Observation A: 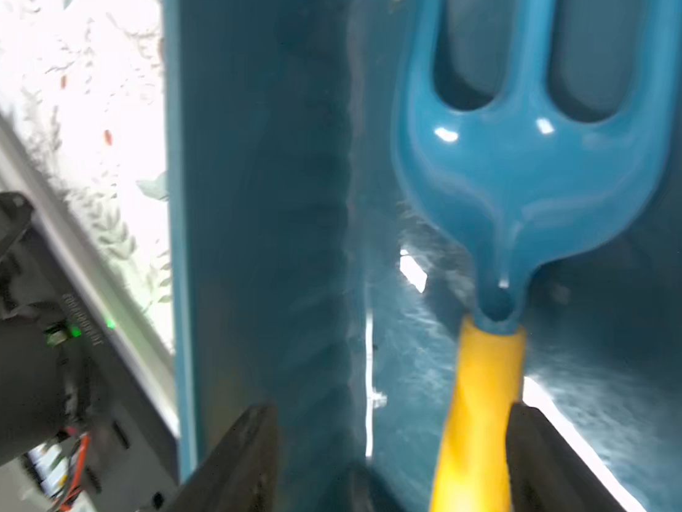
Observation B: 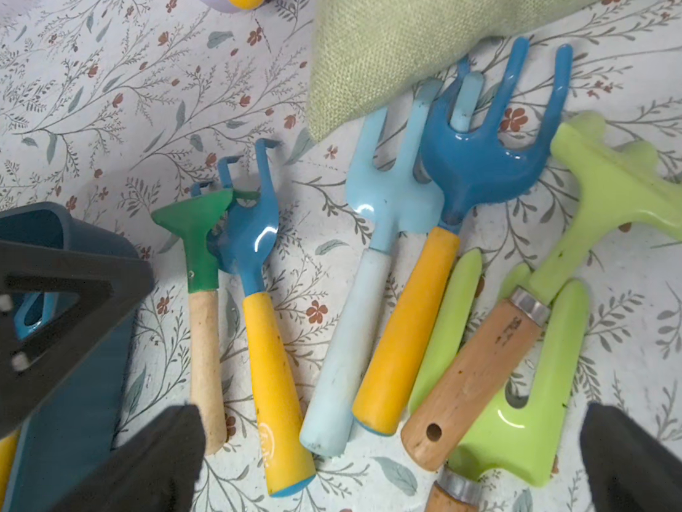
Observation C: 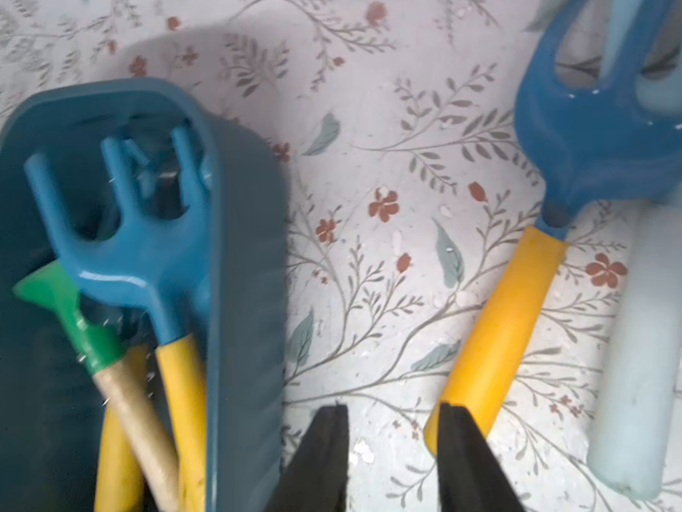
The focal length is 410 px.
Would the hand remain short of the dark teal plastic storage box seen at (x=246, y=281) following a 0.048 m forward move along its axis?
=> Yes.
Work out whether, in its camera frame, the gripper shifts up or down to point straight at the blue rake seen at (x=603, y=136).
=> Up.
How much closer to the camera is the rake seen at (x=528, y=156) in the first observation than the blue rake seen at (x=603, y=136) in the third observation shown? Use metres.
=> 0.047 m.
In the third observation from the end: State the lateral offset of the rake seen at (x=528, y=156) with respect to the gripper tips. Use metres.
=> 0.036 m to the right.
